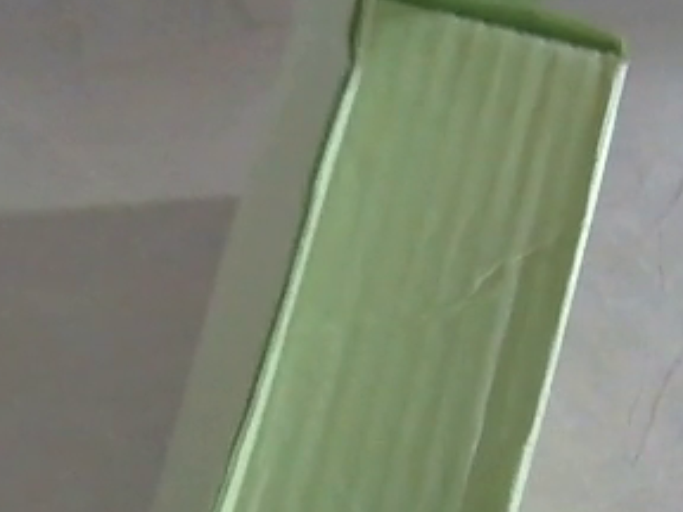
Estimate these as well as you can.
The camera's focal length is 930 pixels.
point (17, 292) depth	20.6 centimeters
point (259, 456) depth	10.7 centimeters
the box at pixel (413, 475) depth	10.7 centimeters
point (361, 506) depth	10.6 centimeters
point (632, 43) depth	23.3 centimeters
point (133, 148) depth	21.6 centimeters
